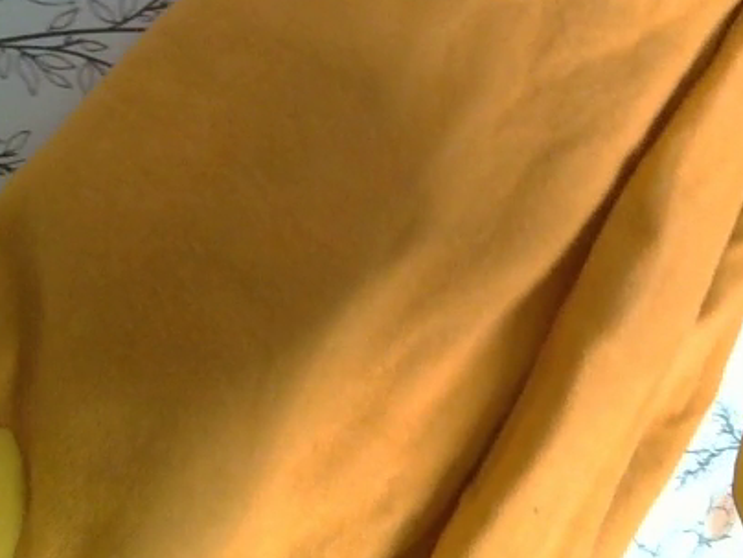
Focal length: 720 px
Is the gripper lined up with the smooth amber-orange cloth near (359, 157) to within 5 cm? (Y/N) Y.
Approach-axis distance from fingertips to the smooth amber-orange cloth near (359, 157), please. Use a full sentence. The approach depth from the fingertips to the smooth amber-orange cloth near (359, 157) is about 0.037 m.
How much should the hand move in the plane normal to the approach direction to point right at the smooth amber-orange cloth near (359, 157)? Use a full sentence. The sideways and vertical offset from the gripper's axis to the smooth amber-orange cloth near (359, 157) is 0.003 m to the left and 0.027 m up.
